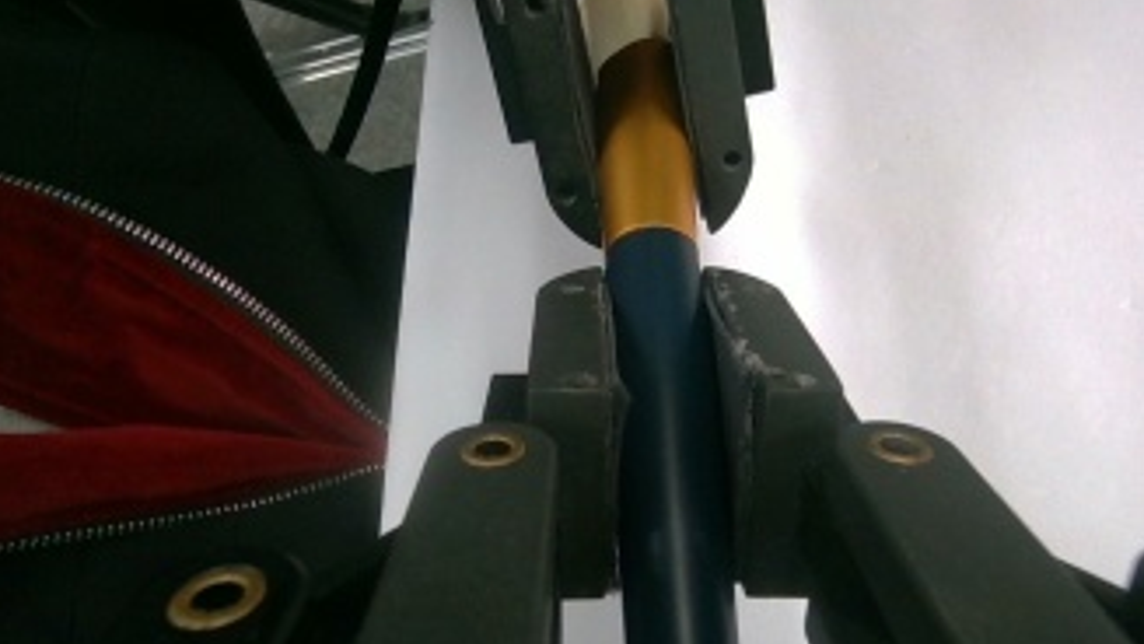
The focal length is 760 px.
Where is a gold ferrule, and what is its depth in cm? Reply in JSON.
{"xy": [645, 162], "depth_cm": 10.6}
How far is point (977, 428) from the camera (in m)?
0.16
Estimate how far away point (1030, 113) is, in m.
0.19
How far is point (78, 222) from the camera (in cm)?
22.3
